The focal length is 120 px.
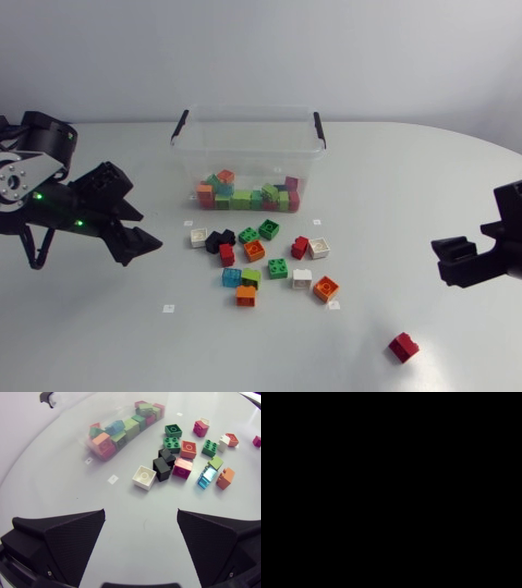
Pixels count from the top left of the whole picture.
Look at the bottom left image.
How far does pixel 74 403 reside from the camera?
4.49 inches

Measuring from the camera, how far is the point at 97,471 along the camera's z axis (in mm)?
257

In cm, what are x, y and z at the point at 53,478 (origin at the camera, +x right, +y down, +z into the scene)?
(-19.9, -2.5, 27.2)

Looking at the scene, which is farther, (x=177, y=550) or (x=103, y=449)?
(x=103, y=449)

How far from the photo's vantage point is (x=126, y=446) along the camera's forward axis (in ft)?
0.89

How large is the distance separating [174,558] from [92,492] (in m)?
0.19

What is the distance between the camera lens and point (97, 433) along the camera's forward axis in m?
0.19

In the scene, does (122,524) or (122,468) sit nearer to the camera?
(122,524)

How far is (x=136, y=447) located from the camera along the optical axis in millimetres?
266

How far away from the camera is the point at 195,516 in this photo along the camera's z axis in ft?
0.26

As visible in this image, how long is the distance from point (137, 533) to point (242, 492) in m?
0.24

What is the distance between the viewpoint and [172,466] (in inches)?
8.71

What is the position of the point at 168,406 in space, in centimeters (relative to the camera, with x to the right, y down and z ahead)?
(12.0, -27.1, 32.4)

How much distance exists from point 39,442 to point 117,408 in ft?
1.29

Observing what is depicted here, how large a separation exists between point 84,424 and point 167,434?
189 mm

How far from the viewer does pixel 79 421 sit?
14.4cm

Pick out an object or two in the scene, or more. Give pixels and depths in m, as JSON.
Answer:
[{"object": "white brick", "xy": [144, 477], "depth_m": 0.228}]

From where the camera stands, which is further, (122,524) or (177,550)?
(122,524)
